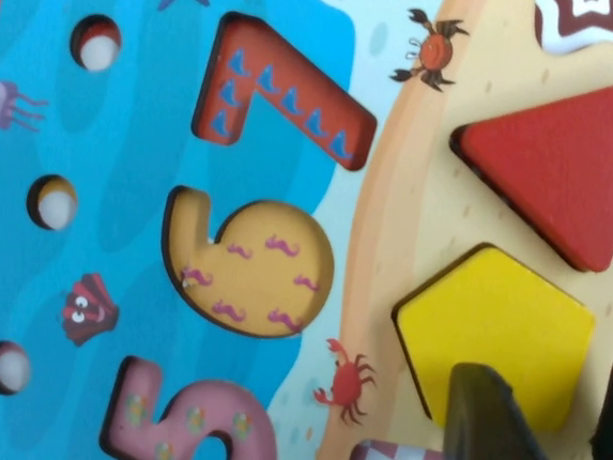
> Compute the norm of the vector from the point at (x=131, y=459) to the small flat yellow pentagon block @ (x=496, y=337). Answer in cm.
roughly 8.2 centimetres
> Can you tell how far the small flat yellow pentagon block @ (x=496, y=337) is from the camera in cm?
roughly 12.7 centimetres
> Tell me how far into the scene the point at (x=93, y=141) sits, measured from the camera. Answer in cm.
roughly 14.6 centimetres
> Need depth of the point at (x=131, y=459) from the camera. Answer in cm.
roughly 14.2 centimetres
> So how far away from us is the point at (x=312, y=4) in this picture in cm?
roughly 14.0 centimetres
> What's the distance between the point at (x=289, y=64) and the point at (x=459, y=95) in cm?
roughly 3.6 centimetres
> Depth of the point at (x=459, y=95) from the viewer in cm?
roughly 13.2 centimetres
